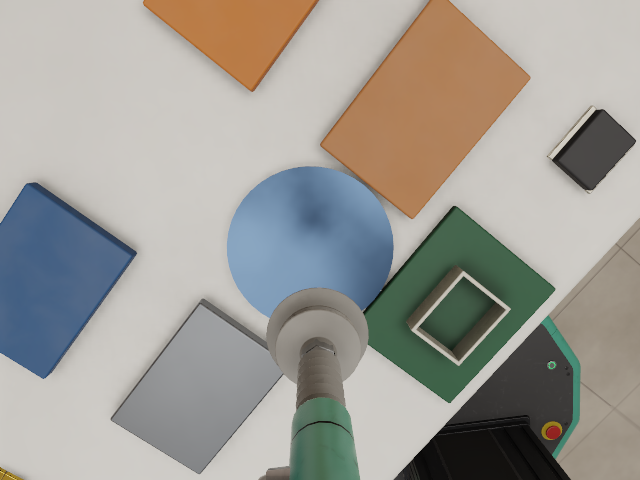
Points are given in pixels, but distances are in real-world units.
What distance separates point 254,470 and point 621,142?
15.73 inches

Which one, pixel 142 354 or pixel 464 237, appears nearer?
pixel 464 237

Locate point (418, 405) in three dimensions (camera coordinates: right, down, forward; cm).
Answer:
(8.5, 14.3, 36.6)

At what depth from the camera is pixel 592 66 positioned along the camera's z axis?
30.9 cm

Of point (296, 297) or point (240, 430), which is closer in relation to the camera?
point (296, 297)

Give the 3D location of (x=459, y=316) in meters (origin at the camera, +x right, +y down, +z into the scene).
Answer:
(0.112, 0.062, 0.340)

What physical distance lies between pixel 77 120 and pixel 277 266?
0.592 ft

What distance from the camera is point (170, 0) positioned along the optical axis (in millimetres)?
280

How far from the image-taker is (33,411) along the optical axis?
1.169 ft

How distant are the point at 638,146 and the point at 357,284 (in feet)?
0.785

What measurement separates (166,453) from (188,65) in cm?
31.1

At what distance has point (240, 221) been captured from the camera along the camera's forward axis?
32.2 centimetres

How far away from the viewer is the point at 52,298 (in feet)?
1.059

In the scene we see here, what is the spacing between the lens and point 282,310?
181mm

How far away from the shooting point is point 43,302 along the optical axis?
0.323m

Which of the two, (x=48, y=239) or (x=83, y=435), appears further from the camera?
(x=83, y=435)

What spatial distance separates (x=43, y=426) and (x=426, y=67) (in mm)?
422

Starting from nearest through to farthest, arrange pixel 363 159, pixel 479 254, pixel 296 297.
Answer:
pixel 296 297
pixel 363 159
pixel 479 254

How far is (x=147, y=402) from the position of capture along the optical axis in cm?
34.4

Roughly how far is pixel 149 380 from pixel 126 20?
27.0cm

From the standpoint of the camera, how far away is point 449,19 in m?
0.288

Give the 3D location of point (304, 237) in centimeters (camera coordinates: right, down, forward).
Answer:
(-1.2, -0.2, 32.7)

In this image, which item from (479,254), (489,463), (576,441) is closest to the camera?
(479,254)
